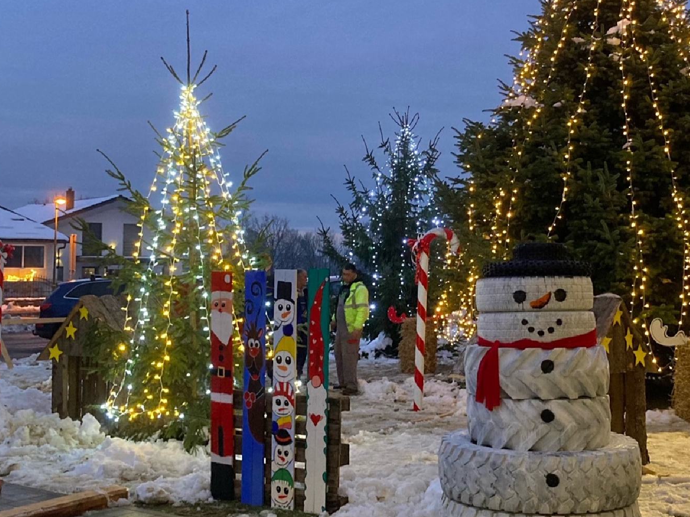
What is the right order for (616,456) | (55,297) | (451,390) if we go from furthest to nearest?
(55,297) > (451,390) > (616,456)

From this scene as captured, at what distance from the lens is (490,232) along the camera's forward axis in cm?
1295

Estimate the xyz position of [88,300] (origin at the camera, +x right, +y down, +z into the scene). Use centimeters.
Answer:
(-271, 44, 985)

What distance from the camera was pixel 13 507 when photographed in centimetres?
682

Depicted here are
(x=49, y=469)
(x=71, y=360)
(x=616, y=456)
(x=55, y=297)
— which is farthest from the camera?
(x=55, y=297)

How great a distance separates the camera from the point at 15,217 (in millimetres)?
52609

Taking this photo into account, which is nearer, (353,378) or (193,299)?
(193,299)

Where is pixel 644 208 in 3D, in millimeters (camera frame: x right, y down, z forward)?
(4099, -683, 12308)

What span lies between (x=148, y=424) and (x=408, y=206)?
12.2 metres

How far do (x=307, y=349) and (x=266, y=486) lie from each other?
3.60 ft

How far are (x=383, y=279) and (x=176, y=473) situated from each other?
40.8 ft

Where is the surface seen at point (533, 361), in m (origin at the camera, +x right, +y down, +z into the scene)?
(1.14, 0.62, 5.49)

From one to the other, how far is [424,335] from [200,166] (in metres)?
4.97

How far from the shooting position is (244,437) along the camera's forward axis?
699cm

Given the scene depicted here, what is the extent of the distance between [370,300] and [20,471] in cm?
1327

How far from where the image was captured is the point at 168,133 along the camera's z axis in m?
9.37

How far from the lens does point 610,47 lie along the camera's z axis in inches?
494

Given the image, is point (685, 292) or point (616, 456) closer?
point (616, 456)

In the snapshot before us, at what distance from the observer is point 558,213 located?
12.1 metres

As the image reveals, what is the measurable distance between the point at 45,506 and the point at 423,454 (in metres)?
3.51

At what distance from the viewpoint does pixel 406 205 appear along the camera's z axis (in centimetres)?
2042

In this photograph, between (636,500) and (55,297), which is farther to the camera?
(55,297)

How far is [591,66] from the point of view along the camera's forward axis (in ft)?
40.5
